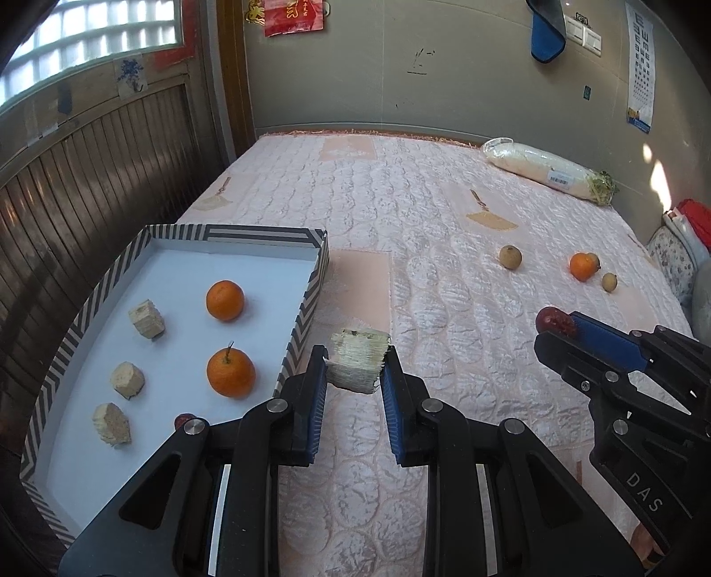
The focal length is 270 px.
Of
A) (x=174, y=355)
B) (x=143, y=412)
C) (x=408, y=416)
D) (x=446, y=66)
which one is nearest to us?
(x=408, y=416)

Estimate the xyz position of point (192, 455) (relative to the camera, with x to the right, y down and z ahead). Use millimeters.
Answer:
(-42, 43, 53)

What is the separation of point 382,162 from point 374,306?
0.310 m

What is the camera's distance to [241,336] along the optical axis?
19.9 centimetres

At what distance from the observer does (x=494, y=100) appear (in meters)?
0.554

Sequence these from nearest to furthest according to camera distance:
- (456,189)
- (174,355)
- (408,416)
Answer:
(408,416) → (174,355) → (456,189)

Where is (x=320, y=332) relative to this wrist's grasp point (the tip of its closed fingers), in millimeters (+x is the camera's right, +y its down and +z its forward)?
(-23, -3, 74)

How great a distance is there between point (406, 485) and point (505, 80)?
0.882m

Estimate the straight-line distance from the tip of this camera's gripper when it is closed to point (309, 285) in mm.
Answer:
75

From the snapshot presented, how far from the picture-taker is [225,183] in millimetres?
385

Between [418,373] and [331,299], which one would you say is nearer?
[418,373]

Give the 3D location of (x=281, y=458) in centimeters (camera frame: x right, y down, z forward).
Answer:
(-2.0, 4.9, 6.7)

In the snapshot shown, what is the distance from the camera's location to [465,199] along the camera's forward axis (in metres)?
0.353

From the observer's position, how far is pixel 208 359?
18.3 cm

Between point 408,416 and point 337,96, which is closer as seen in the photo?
point 408,416

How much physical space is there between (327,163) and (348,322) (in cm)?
32.1

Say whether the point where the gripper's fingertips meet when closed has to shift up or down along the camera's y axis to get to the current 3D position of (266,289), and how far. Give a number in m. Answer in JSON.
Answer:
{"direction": "up", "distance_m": 0.035}

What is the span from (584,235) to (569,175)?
15.8 centimetres

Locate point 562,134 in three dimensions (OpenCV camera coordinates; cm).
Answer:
(66.7, -49.4, 56.4)

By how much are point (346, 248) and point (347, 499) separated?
0.219 metres

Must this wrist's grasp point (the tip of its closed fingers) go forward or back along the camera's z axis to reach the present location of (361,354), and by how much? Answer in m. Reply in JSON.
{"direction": "back", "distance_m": 0.023}

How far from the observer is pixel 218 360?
15.2 centimetres

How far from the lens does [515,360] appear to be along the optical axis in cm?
18.5

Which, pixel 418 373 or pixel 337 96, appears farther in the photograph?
pixel 337 96

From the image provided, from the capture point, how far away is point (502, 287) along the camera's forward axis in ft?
0.782

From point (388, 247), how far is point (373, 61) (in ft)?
1.994

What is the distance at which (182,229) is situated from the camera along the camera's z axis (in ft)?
0.807
